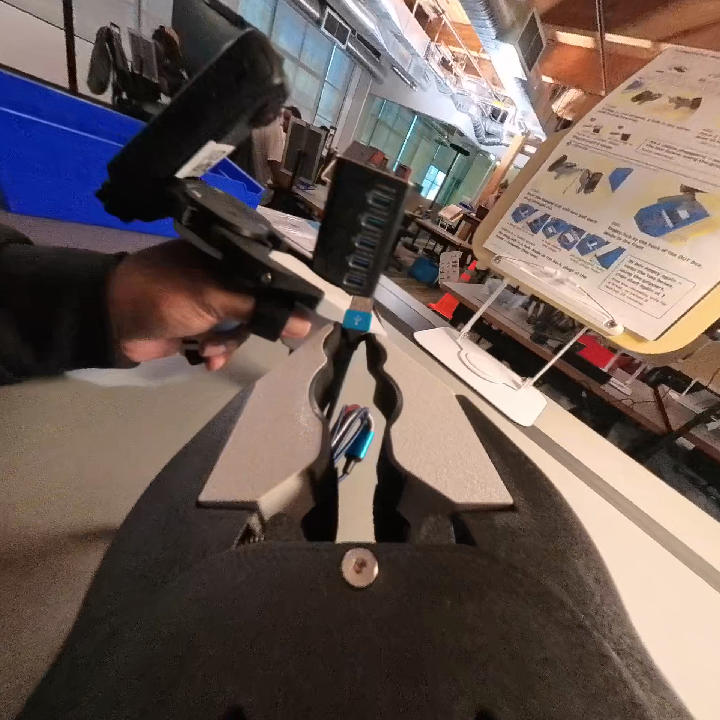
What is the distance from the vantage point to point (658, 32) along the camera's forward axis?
9.546 ft

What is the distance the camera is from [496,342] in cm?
172.4

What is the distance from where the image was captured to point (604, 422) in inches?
55.33

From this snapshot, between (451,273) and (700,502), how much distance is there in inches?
130.31

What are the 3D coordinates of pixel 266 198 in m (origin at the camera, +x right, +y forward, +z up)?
(-0.663, 2.150, 1.149)

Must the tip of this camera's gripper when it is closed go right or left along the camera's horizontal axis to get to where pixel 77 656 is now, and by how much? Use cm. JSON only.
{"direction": "left", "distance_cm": 3.9}

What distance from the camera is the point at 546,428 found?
17.72 inches

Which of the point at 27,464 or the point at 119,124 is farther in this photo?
the point at 119,124

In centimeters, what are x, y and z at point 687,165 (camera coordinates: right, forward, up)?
(42.9, 39.5, 25.4)

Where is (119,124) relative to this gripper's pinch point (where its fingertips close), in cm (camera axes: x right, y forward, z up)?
(-36.4, 30.6, 34.4)

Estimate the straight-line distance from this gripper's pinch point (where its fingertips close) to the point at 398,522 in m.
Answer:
0.15

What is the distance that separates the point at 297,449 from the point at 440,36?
286.33 inches

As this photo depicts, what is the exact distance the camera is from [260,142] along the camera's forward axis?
6.100ft

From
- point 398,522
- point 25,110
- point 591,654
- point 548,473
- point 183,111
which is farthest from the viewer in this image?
point 25,110

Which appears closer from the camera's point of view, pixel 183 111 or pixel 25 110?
pixel 183 111

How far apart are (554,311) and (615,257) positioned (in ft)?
5.55

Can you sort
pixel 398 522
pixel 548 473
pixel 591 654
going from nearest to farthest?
pixel 591 654 → pixel 398 522 → pixel 548 473

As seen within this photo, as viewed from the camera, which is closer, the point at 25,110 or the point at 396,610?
the point at 396,610

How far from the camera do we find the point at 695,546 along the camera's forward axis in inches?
14.31

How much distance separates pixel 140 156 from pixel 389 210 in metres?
0.14

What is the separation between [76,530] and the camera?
0.15m

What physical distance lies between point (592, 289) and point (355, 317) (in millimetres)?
459

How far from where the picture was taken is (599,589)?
52mm

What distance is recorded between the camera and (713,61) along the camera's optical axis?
0.45 meters

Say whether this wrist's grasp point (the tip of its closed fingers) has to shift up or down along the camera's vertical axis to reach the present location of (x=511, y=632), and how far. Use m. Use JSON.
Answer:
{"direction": "down", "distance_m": 0.053}

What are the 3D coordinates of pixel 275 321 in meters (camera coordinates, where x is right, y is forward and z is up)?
(-0.055, 0.197, 0.025)

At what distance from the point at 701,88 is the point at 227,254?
70.2cm
